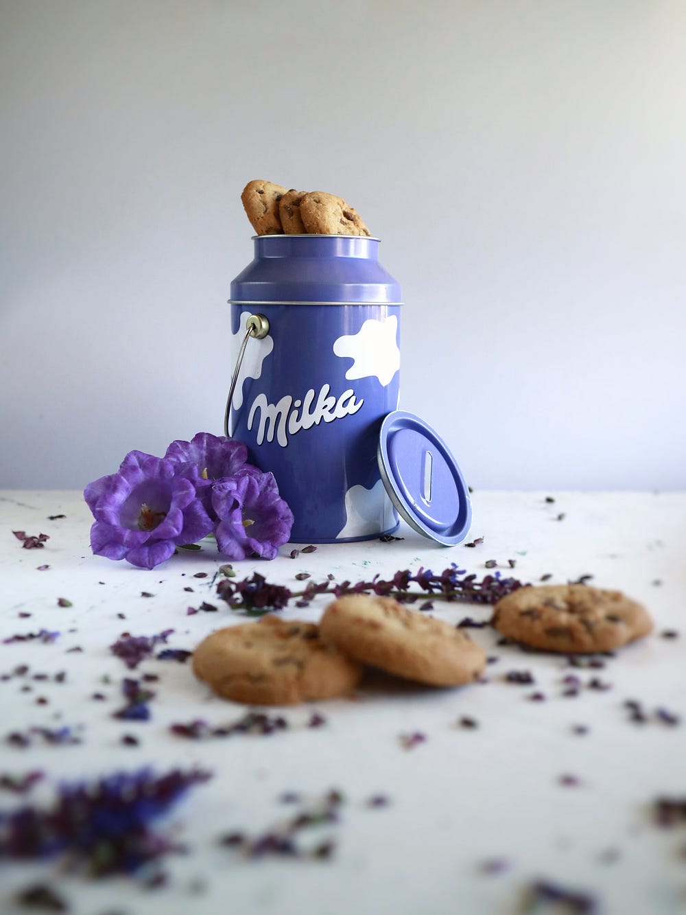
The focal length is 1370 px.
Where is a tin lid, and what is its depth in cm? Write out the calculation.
Pixel: (424, 478)
Opposite edges: (389, 412), (457, 543)
Span in the image = sqrt((457 - 389)**2 + (543 - 412)**2) = 148 px
Physical span ~ 7.8 cm
Distance = focal length * physical span / span in the image = 1370 * 7.8 / 148 = 72.2 cm
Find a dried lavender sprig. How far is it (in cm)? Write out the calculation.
Pixel: (395, 587)
Opposite edges: (219, 595), (521, 584)
Span in the image = sqrt((521 - 219)**2 + (595 - 584)**2) = 302 px
Physical span ~ 14.0 cm
Distance = focal length * physical span / span in the image = 1370 * 14.0 / 302 = 63.5 cm
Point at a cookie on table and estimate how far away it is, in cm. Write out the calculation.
Pixel: (274, 664)
Opposite edges: (193, 657), (361, 672)
Span in the image = sqrt((361 - 193)**2 + (672 - 657)**2) = 169 px
Physical span ~ 6.6 cm
Distance = focal length * physical span / span in the image = 1370 * 6.6 / 169 = 53.5 cm
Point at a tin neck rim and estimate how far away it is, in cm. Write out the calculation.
Pixel: (315, 246)
Opposite edges: (254, 245), (378, 246)
Span in the image = sqrt((378 - 254)**2 + (246 - 245)**2) = 124 px
Physical span ~ 6.3 cm
Distance = focal length * physical span / span in the image = 1370 * 6.3 / 124 = 69.6 cm
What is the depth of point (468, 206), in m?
0.85
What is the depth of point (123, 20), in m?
0.83
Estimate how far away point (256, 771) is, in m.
0.49
